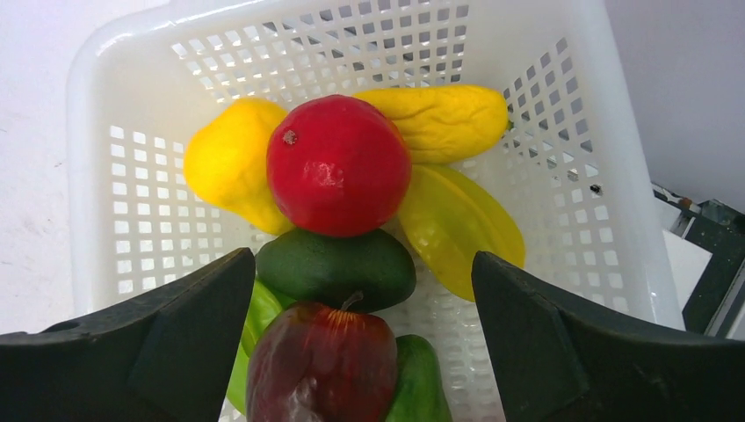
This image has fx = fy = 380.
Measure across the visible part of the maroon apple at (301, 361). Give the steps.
True size: about 7.2 cm
Edges: (249, 361), (396, 361)
Apparent size = 396 - 249 = 147 px
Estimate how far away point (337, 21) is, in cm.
20.6
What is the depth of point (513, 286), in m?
0.108
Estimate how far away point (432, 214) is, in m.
0.220
